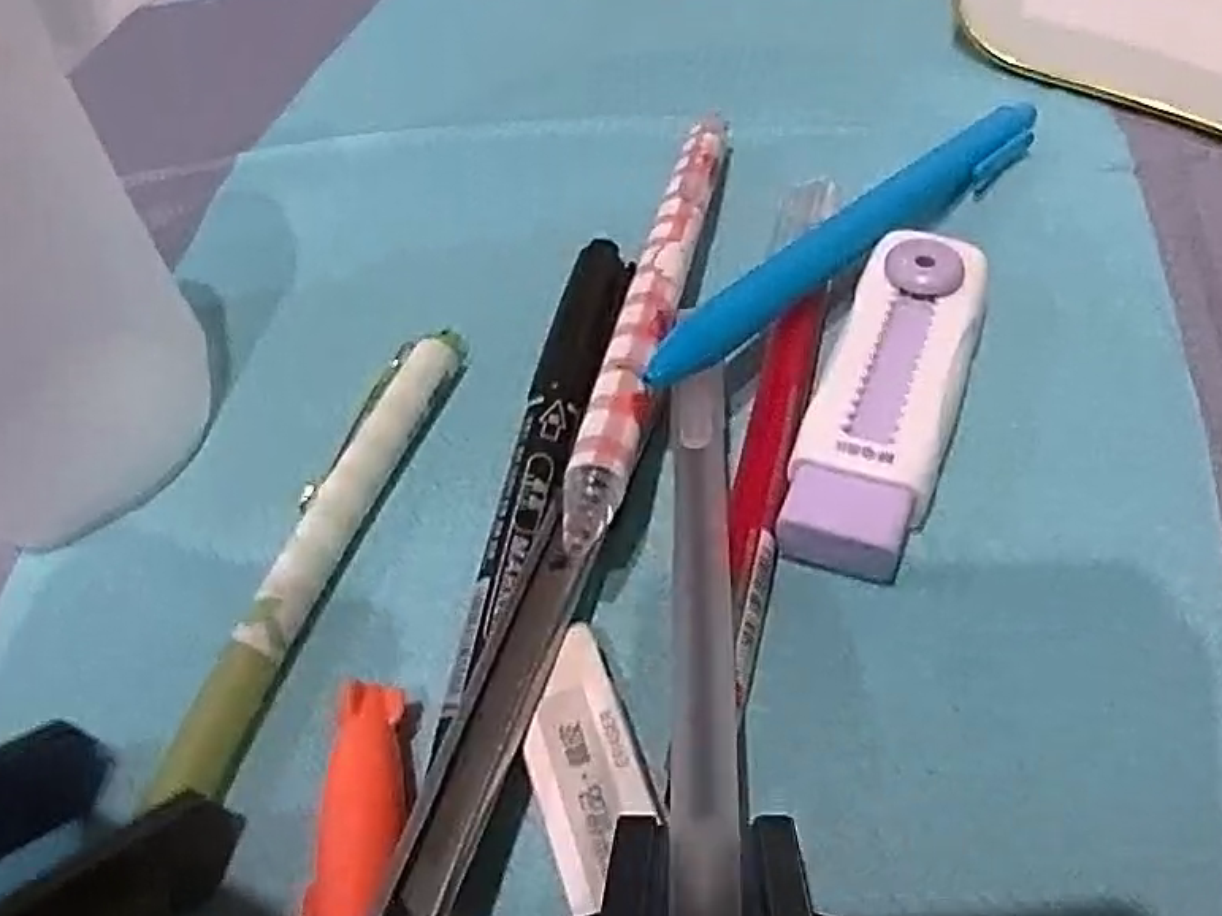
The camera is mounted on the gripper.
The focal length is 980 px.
The purple eraser has a width of 20 millimeters.
The distance from the camera to the purple eraser comes out to 153 millimeters.
